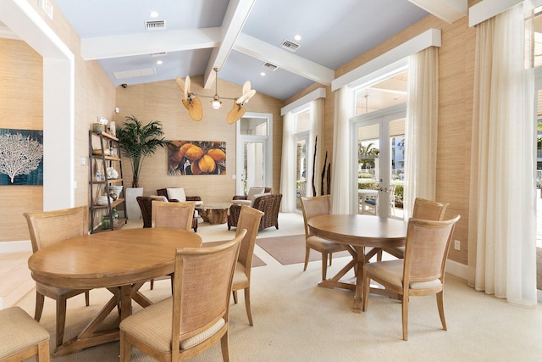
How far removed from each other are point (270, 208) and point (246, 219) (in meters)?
3.33

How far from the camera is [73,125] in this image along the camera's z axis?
4.08 m

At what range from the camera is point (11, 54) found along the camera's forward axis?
4.28m

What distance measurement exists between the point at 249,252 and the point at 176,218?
1.04 m

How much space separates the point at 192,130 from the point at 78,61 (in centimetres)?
381

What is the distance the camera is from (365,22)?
4.47 meters

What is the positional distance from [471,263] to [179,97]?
7420mm

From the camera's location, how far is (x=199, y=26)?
5.11m

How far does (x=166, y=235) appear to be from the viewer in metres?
2.36

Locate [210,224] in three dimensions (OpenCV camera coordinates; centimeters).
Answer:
(-138, 99, 665)

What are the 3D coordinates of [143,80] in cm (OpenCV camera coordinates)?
(-327, -256, 746)

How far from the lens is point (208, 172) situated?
8266 mm

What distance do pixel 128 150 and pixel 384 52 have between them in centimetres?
617

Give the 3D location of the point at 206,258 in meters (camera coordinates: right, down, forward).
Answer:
(-0.30, 0.36, 1.36)

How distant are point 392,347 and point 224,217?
4995 mm

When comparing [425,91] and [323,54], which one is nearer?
[425,91]

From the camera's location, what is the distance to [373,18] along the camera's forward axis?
14.2ft

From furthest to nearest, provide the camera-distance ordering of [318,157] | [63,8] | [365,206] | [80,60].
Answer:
[318,157]
[365,206]
[80,60]
[63,8]

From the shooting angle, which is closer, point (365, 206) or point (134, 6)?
point (134, 6)

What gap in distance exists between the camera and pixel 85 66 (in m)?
4.72

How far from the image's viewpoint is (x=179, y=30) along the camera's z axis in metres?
5.08

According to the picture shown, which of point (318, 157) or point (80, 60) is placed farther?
point (318, 157)

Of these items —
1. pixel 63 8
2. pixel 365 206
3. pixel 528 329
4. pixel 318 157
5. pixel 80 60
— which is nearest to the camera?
pixel 528 329
